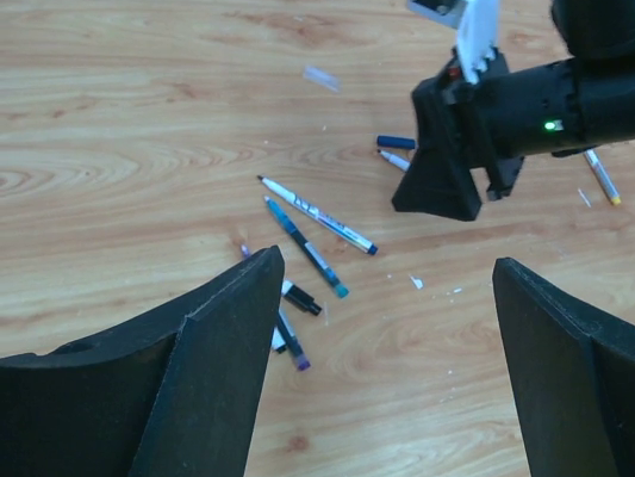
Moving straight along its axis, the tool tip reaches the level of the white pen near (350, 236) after 18.0 centimetres.
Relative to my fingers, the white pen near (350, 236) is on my left.
